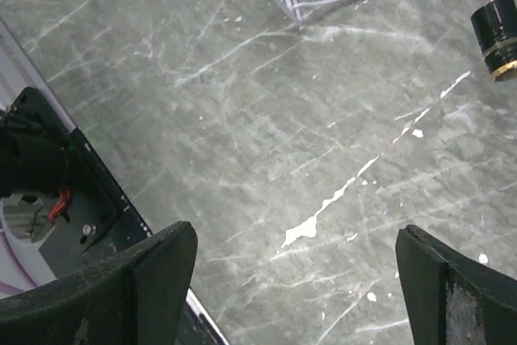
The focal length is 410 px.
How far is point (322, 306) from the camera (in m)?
0.361
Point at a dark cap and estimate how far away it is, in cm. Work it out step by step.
Pixel: (498, 27)
Edge pixels: (489, 3), (515, 76)
Size in pixels = √((515 − 489)² + (76 − 3)²) = 77 px
Real size ≈ 5.2 cm
Distance = focal length × real size / size in pixels = 410 × 5.2 / 77 = 27.7 cm
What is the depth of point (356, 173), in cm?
35.7
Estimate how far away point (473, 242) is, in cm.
32.5
